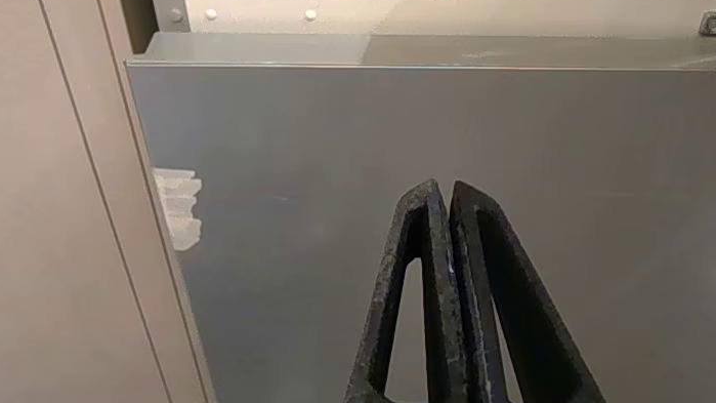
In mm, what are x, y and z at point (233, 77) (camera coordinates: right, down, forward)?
(-97, -98, 534)

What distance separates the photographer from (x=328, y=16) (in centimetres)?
56.6

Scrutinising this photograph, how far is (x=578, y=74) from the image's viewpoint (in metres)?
0.516

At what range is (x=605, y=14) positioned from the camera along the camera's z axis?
0.550 m

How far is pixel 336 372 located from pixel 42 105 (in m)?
0.412

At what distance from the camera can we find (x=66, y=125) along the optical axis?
0.682 m

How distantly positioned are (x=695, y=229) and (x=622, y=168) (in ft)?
0.360

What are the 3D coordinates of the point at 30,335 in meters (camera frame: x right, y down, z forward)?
(-0.426, 0.175, 0.885)

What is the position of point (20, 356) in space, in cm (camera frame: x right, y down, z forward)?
(-45.2, 20.9, 91.4)

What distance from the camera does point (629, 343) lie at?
0.705m

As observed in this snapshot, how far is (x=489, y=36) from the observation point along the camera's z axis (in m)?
0.556

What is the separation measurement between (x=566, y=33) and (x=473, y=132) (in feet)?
0.377

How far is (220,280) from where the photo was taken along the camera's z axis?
67.4 cm

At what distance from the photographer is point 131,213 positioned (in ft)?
2.462

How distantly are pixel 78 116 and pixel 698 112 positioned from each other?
1.878 feet

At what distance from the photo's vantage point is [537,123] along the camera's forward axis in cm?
54.6

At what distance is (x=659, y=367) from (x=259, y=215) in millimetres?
476

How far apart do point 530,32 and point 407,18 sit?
4.08 inches
